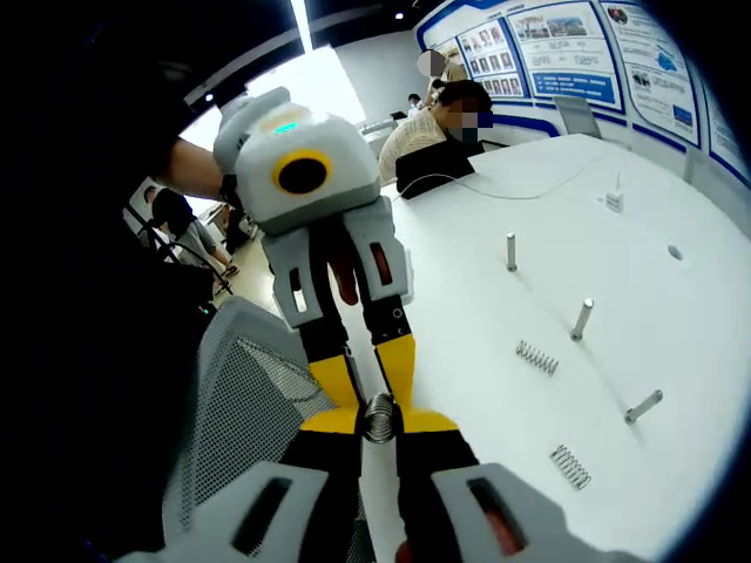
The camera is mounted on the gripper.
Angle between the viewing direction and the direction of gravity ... 52 degrees
